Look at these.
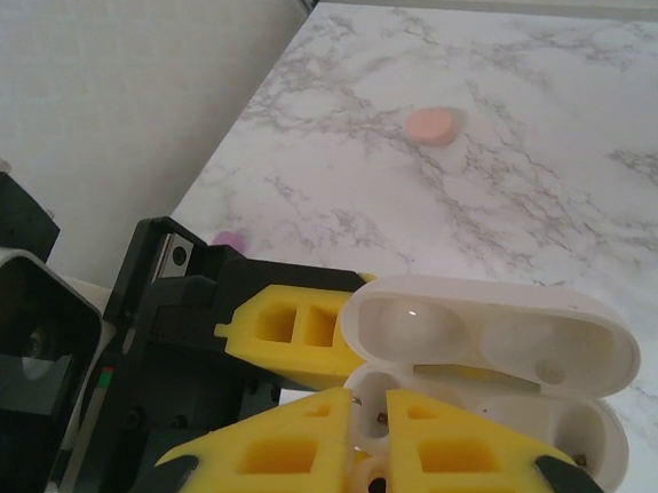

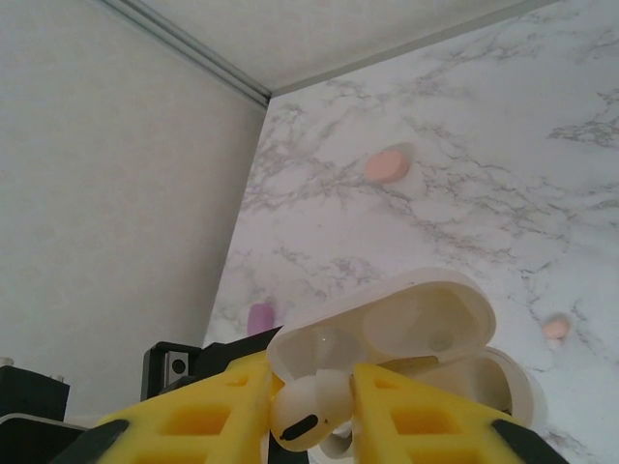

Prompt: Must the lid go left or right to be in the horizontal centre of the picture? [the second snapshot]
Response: left

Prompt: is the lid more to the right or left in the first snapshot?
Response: right

